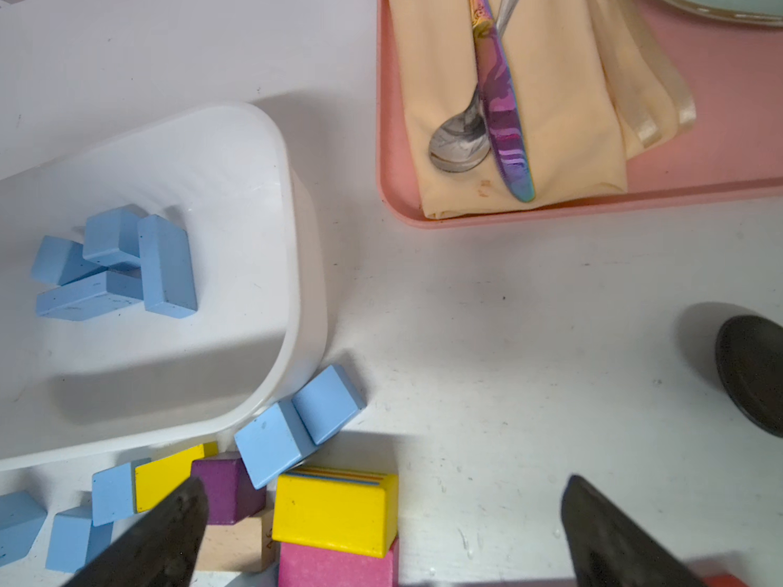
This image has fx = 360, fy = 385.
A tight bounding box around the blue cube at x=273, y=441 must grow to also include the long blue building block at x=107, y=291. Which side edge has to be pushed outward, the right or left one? Left.
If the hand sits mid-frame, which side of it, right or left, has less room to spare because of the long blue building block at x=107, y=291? Left.
